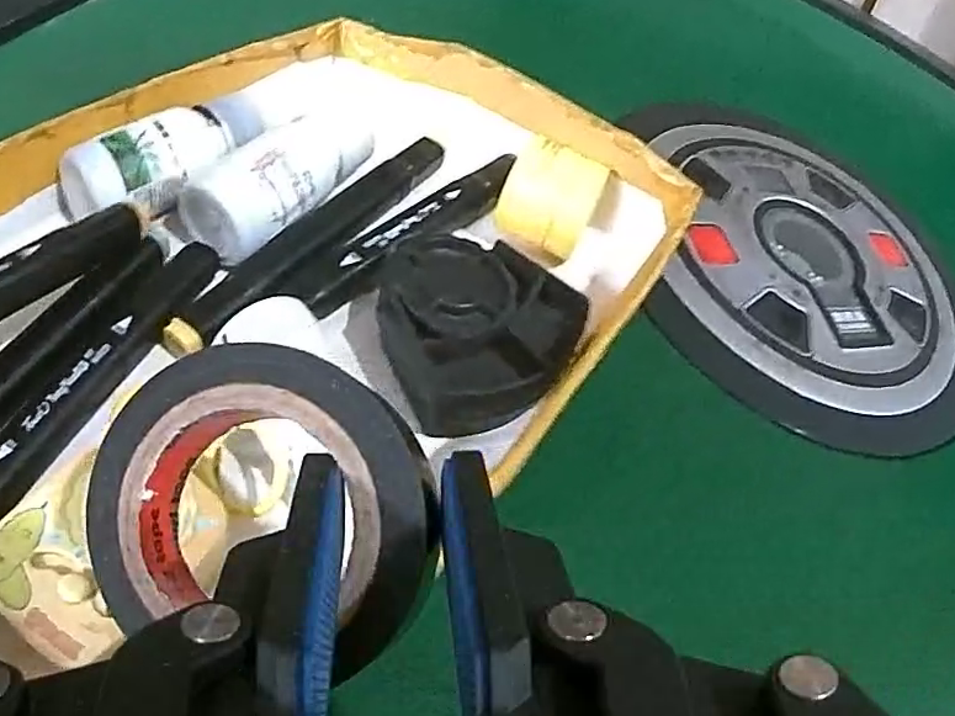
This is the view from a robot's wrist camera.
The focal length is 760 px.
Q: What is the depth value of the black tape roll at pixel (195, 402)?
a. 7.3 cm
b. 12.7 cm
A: b.
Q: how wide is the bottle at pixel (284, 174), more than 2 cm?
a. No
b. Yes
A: b.
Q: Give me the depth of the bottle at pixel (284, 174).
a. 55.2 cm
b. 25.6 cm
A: b.
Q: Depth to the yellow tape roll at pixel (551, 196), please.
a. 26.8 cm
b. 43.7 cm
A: a.
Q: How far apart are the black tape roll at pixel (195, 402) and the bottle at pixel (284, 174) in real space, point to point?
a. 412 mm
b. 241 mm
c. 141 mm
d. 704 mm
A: c.
